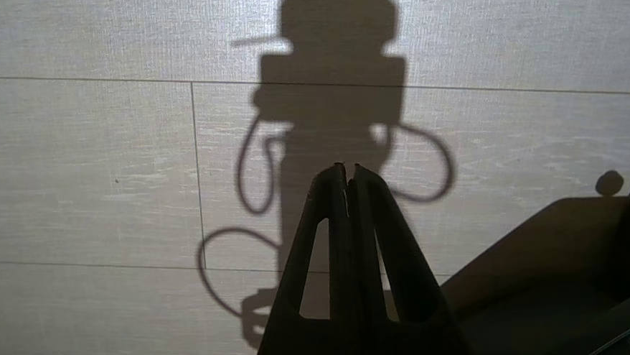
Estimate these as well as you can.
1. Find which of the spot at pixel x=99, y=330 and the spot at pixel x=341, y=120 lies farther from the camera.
The spot at pixel x=99, y=330
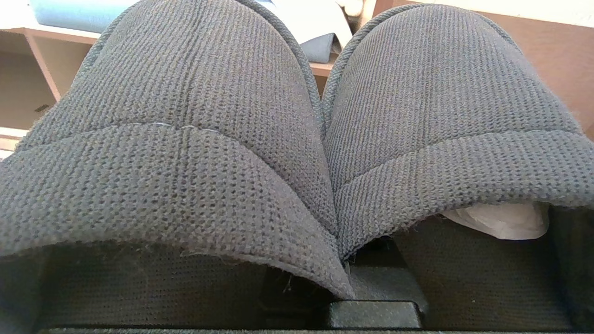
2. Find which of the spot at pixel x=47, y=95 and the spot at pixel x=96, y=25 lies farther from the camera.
The spot at pixel x=47, y=95
